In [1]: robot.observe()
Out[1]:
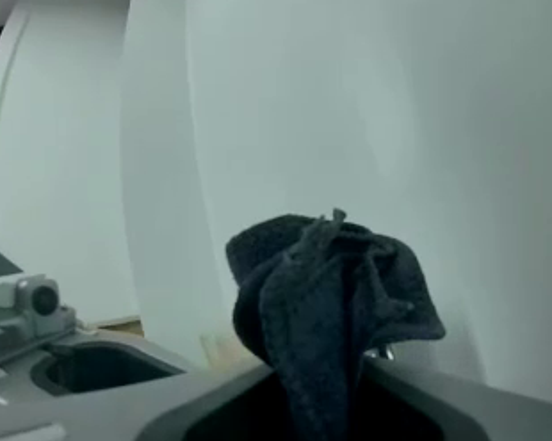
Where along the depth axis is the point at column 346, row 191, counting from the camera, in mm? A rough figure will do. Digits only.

256

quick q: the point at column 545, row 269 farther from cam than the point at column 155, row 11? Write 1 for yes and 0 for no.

0

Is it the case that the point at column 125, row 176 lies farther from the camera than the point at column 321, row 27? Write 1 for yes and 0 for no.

1

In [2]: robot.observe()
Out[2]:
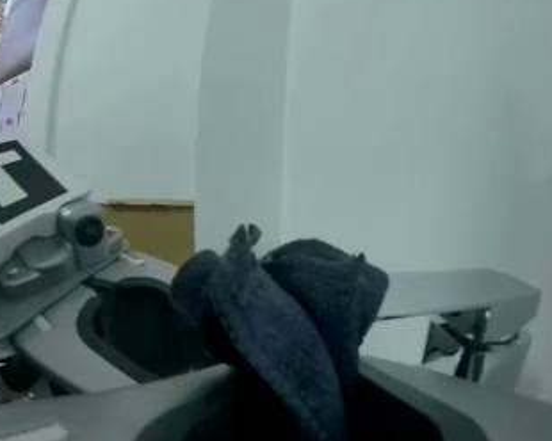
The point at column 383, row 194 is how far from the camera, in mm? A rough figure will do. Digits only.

275

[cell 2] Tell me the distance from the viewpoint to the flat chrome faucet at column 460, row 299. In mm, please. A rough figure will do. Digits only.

89

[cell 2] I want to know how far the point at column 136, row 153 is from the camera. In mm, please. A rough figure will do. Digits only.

810

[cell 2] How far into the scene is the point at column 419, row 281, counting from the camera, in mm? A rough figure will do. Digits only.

107

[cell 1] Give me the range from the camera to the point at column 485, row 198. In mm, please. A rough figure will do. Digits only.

142

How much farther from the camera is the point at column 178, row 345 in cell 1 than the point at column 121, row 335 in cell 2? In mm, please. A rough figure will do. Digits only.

407

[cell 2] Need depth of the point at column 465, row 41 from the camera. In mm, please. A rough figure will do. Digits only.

163

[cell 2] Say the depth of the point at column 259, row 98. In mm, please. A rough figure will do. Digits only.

585

